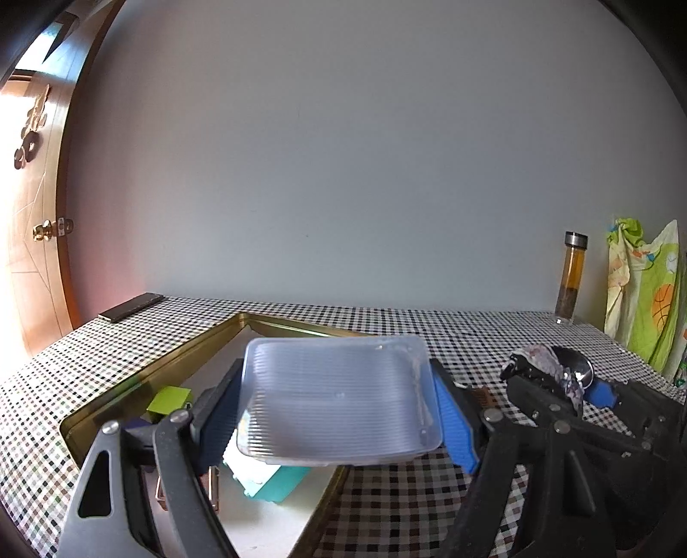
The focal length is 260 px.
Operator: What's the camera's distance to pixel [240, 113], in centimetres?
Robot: 43.2 cm.
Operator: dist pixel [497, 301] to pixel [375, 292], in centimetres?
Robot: 28.5 cm.
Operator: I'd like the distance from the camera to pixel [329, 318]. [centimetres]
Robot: 46.2 cm.
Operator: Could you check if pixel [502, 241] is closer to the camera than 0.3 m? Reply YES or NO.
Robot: NO.
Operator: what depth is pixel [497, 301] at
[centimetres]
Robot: 51.0 cm.
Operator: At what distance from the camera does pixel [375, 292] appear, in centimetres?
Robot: 52.3 cm.
